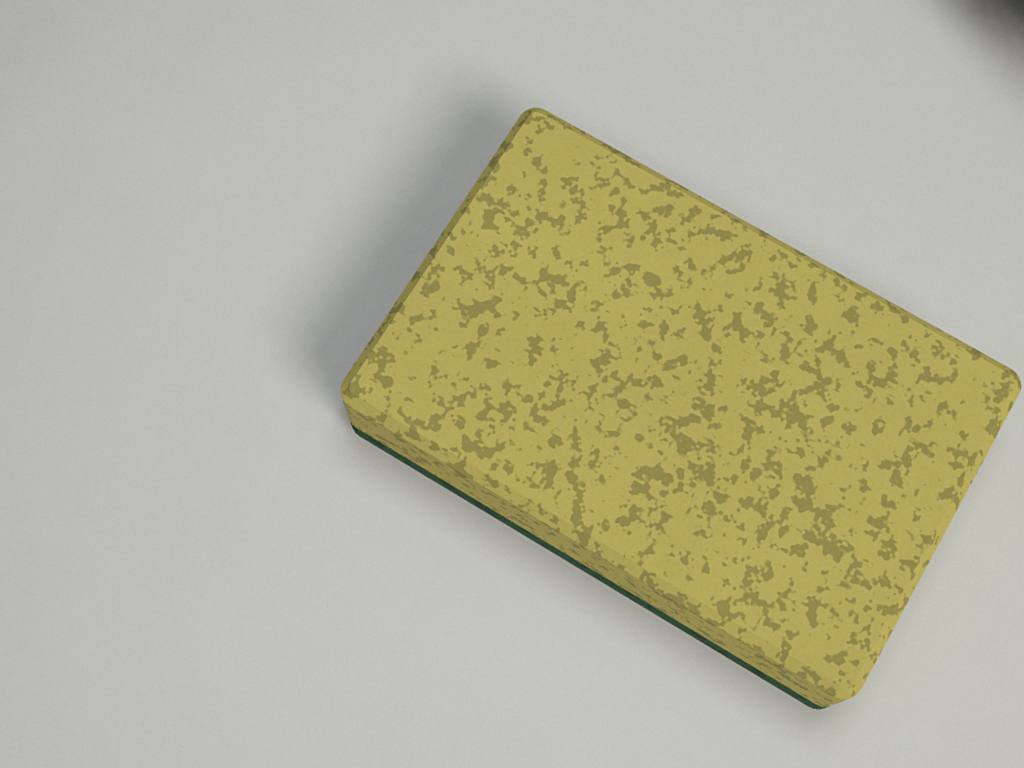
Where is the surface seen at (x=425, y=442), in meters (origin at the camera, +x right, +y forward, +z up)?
(-0.017, 0.295, -0.011)

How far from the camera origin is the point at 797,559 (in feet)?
0.947

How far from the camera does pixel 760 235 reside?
0.307m

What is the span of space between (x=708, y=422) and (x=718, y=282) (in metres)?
0.029

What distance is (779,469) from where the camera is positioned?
0.294 m

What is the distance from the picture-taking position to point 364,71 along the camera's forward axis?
34.7 centimetres

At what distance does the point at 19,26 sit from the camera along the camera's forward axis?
1.145ft

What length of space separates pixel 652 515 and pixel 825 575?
0.034 m

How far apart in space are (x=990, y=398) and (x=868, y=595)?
46 millimetres

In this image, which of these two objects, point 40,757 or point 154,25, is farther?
point 154,25

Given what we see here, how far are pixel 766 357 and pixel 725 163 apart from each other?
0.198 ft

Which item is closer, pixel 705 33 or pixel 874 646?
pixel 874 646

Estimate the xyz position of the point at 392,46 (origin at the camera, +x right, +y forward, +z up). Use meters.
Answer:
(-0.027, 0.348, 0.077)

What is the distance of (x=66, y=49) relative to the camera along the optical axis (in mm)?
347

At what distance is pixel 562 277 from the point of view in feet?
0.998

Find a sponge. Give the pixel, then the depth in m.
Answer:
[681,407], 0.297 m

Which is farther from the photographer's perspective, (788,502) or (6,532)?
(6,532)

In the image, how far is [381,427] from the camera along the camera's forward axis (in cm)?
29.9
